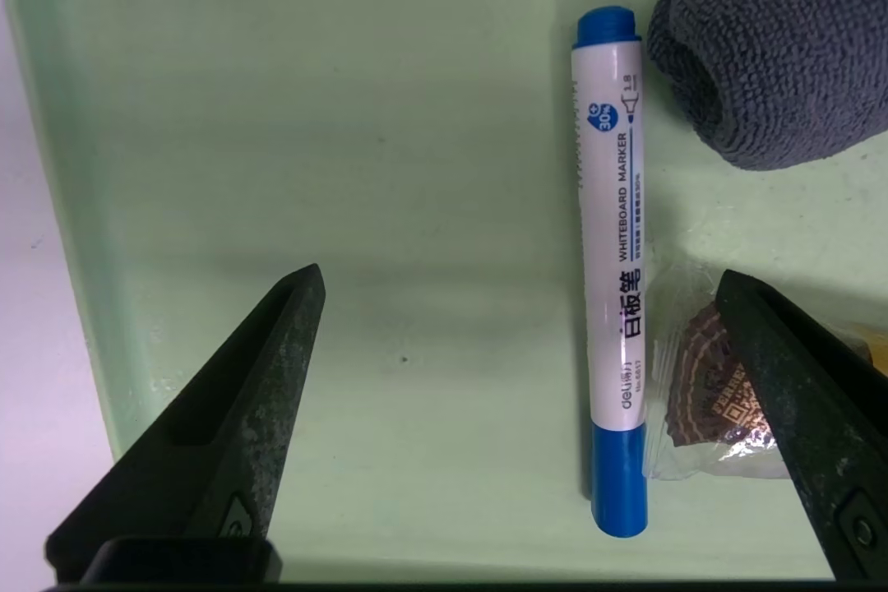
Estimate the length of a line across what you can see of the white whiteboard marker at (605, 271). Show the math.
Physical size ≈ 1.5 cm
Endpoints: (584, 272), (645, 271)
Size in the image = √((645 − 584)² + (272 − 271)²) = 61 px
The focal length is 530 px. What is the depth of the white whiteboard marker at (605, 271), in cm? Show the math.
Depth = focal length × physical size ÷ size in the image = 530 × 1.5 ÷ 61 = 13.0 cm
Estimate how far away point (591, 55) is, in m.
0.12
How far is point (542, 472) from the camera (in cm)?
17.3
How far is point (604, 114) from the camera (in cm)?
12.2
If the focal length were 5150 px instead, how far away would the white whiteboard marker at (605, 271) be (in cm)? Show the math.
Depth = focal length × physical size ÷ size in the image = 5150 × 1.5 ÷ 61 = 126.6 cm
